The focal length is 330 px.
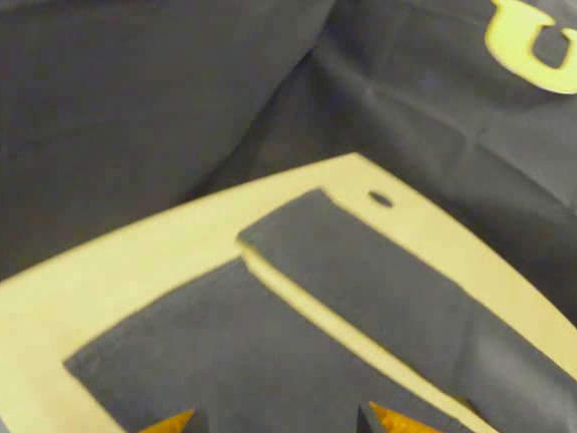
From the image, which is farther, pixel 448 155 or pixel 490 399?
pixel 448 155

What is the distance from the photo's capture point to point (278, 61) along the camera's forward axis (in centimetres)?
106.6

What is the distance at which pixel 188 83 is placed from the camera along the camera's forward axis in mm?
835

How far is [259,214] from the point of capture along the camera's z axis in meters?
0.47

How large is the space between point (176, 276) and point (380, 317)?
0.24 m

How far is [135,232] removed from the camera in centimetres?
36.2

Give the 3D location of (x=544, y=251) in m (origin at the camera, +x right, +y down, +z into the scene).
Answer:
(0.763, 0.071, 0.729)

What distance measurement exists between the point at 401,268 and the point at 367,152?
2.407 ft

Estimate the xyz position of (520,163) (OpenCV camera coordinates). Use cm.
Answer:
(66.2, -20.8, 74.3)

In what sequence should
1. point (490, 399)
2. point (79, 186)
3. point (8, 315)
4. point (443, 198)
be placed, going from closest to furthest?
1. point (8, 315)
2. point (490, 399)
3. point (79, 186)
4. point (443, 198)

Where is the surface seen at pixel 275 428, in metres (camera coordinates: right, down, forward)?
(-0.009, 0.194, 0.207)

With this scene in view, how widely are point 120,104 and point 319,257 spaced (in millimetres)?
665

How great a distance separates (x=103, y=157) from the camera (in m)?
0.74

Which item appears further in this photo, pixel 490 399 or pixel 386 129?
pixel 386 129

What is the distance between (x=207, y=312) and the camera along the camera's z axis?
11.58 inches

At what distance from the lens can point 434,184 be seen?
946mm

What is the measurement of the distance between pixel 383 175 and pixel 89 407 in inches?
31.16

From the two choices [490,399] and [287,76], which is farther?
[287,76]

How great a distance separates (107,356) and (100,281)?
96 millimetres

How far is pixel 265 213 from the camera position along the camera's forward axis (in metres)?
0.48

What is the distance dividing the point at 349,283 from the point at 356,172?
0.42m

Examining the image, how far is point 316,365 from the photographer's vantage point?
0.28m

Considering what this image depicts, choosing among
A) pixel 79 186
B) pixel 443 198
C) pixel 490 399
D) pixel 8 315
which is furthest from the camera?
pixel 443 198
